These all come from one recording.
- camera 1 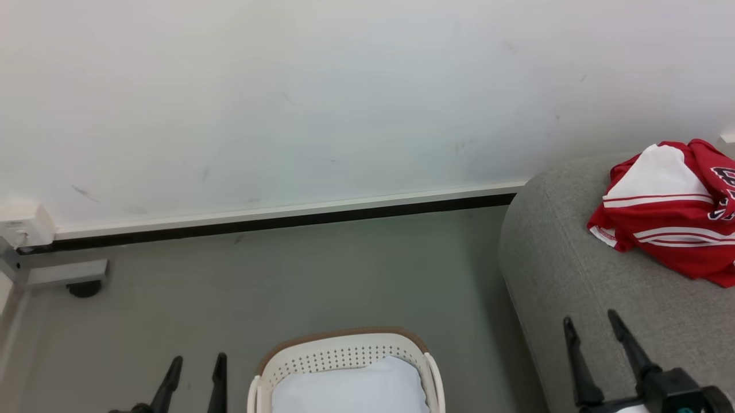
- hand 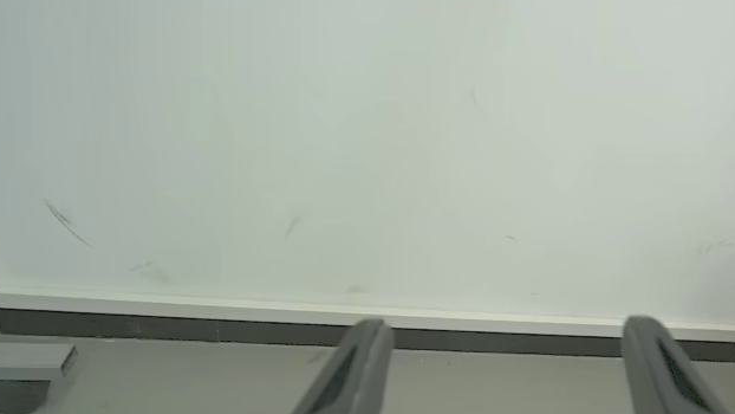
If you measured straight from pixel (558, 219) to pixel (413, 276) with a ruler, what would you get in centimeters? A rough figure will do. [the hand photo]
21 cm
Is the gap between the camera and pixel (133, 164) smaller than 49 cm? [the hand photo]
no
